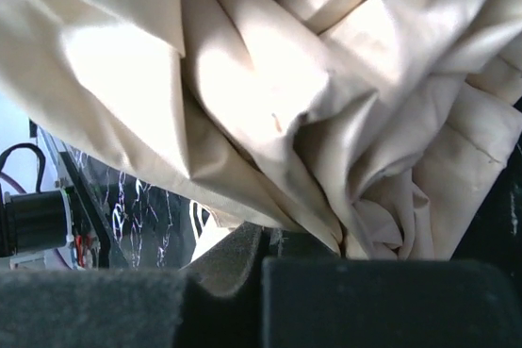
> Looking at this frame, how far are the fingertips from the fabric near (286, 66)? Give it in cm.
My estimate: 8.1 centimetres.
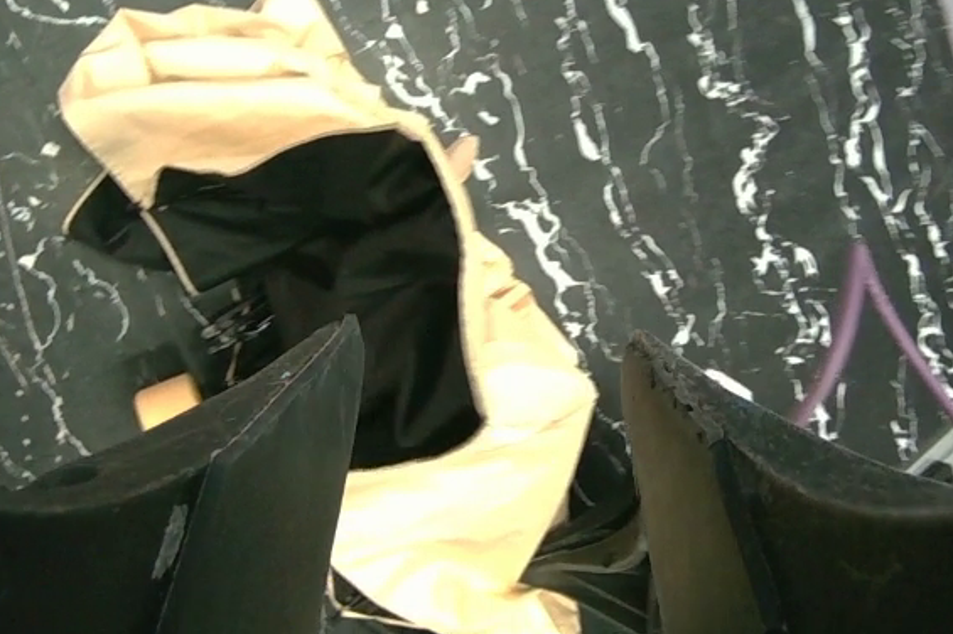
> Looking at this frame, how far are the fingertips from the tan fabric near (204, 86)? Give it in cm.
My estimate: 20.2 centimetres.
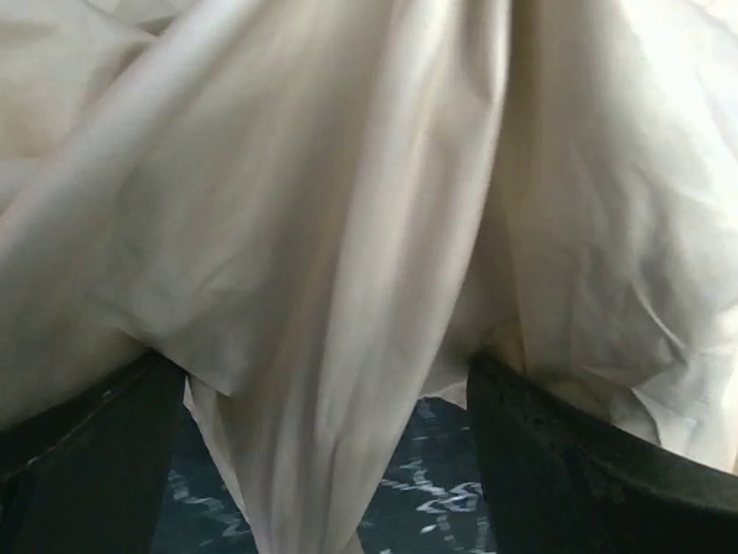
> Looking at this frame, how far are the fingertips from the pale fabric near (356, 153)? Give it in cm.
My estimate: 5.2 centimetres.
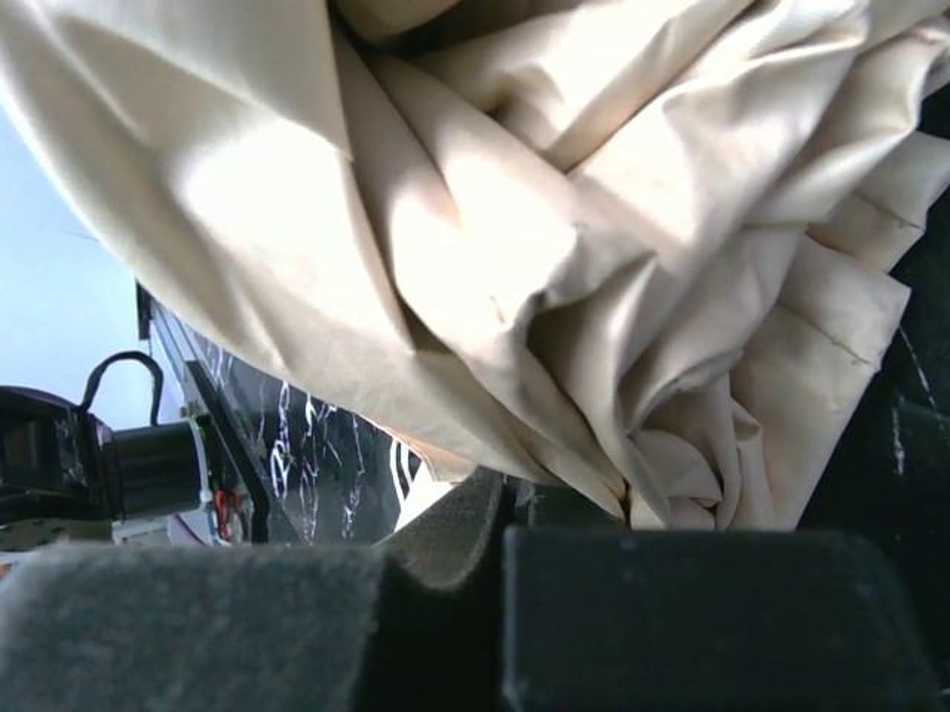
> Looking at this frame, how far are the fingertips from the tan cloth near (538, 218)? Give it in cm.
My estimate: 8.3 centimetres.
